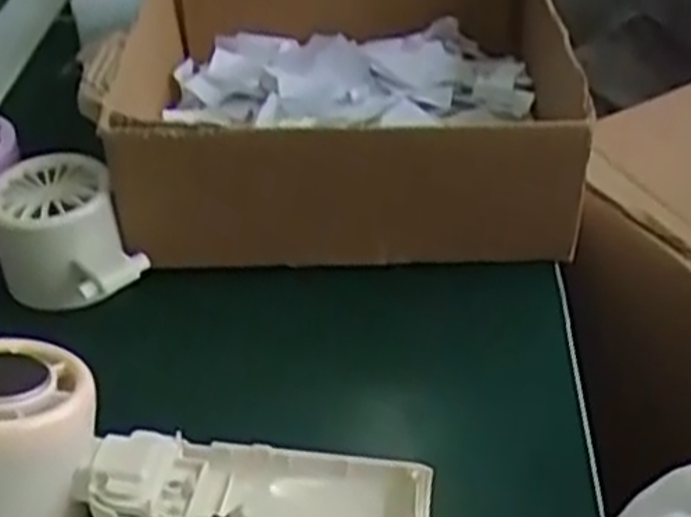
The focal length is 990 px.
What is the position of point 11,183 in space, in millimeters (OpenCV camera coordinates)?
(-141, -32, 421)

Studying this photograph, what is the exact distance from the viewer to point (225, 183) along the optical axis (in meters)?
0.404

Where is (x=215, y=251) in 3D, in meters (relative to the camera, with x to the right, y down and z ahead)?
(-0.056, -0.003, 0.427)

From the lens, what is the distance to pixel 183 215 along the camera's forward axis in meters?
0.414

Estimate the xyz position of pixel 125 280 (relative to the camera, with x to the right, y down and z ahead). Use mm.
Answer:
(-90, 9, 409)

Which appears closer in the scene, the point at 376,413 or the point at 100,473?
the point at 100,473

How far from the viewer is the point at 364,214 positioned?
41.4 cm

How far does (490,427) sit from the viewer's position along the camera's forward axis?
512mm

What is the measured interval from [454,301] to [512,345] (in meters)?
0.044

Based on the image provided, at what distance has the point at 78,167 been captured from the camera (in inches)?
16.97

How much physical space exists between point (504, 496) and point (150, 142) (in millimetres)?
278

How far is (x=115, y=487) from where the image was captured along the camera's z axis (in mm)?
306

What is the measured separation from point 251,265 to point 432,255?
0.079 m

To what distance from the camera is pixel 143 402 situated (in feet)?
1.508

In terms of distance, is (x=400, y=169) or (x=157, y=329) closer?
(x=400, y=169)

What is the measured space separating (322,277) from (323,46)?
0.140m

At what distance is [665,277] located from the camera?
17.63 inches

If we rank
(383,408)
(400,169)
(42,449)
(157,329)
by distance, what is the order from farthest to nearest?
(383,408) > (157,329) > (400,169) > (42,449)

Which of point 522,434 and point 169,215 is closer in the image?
point 169,215

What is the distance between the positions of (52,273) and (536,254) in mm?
206

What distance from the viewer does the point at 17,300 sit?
42.9cm

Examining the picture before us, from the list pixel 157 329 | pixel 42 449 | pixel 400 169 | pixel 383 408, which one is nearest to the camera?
pixel 42 449

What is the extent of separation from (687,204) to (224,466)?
0.837 feet
